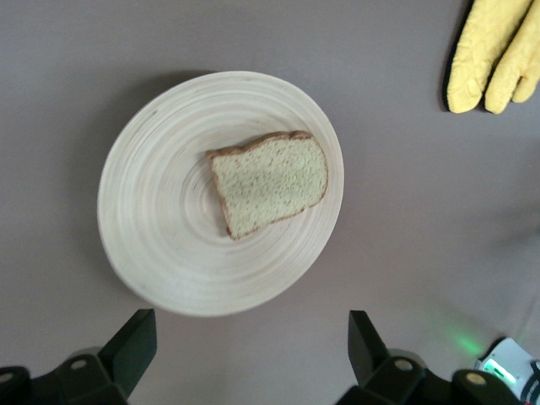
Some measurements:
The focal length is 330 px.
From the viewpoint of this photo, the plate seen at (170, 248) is 39.4 cm away.
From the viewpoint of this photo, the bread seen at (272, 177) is 40.3 cm away.
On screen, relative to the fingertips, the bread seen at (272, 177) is higher.
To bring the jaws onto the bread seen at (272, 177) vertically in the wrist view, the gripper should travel 7.6 cm up.
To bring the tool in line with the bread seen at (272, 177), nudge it right.
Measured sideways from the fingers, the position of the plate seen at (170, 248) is 11.4 cm to the left.
